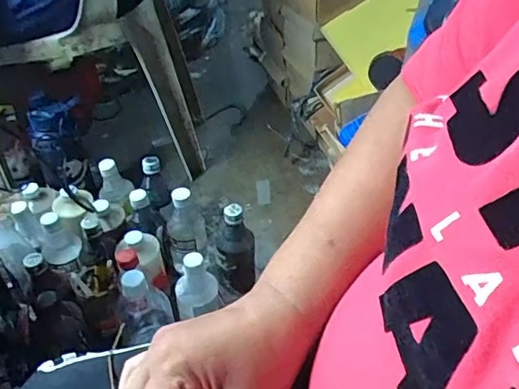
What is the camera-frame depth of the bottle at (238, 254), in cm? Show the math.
Edges: (235, 203), (238, 292)
Real size across the line of sight ≈ 15.6 cm
Size in the image = √((238 - 235)² + (292 - 203)²) = 89 px
Focal length ≈ 500 px
Depth = focal length · real size / size in the image = 500 · 15.6 / 89 = 87.6 cm
